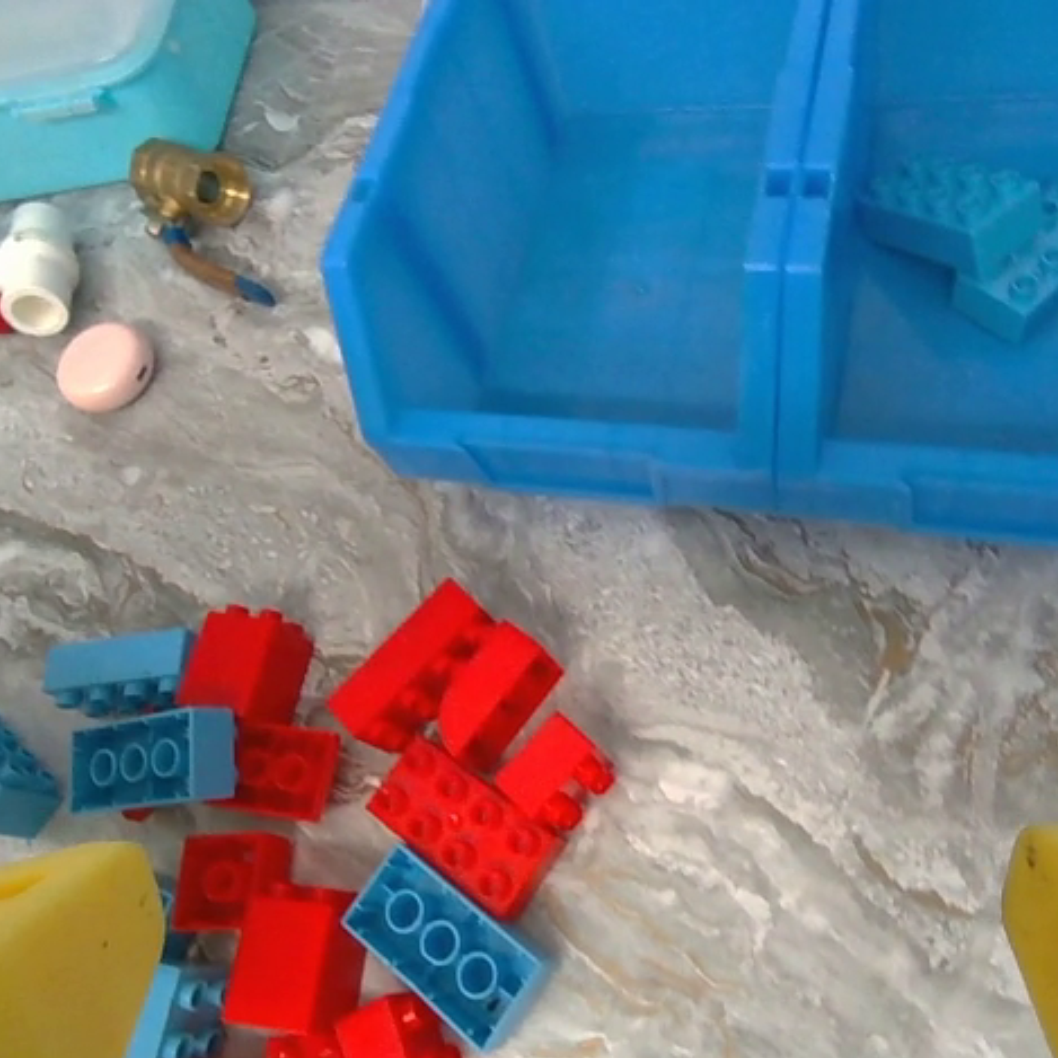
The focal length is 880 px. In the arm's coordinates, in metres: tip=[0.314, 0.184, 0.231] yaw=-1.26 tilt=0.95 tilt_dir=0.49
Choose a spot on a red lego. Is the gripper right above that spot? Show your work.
Red lego: pixel (391, 698)
Spot straight below the gripper: (751, 957)
Error right in the image: about -0.113 m
Error up in the image: about 0.086 m
Image right, in the arm's axes = (cos(yaw), sin(yaw)) = (cos(-1.26), sin(-1.26)) = (0.306, -0.952)
Image up, in the arm's axes = (-sin(yaw), cos(yaw)) = (0.952, 0.306)
Move = error right * image right + error up * image up = -0.113 * (0.306, -0.952) + 0.086 * (0.952, 0.306) = (0.047, 0.134) m
Target = tip + move = (0.314, 0.184) + (0.047, 0.134) = (0.361, 0.318) m
Length of the move = sqrt(0.047^2 + 0.134^2) = 0.142 m
Lined up (within 0.02 m)? 0.142 >= 0.02, so no
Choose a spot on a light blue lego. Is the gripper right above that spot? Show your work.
Light blue lego: pixel (474, 971)
Spot straight below the gripper: (751, 957)
Error right in the image: about -0.087 m
Error up in the image: about -0.002 m
Image right, in the arm's axes = (cos(yaw), sin(yaw)) = (cos(-1.26), sin(-1.26)) = (0.306, -0.952)
Image up, in the arm's axes = (-sin(yaw), cos(yaw)) = (0.952, 0.306)
Move = error right * image right + error up * image up = -0.087 * (0.306, -0.952) + (-0.002) * (0.952, 0.306) = (-0.029, 0.082) m
Target = tip + move = (0.314, 0.184) + (-0.029, 0.082) = (0.285, 0.266) m
Length of the move = sqrt((-0.029)^2 + 0.082^2) = 0.087 m
Lined up (within 0.02 m)? 0.087 >= 0.02, so no
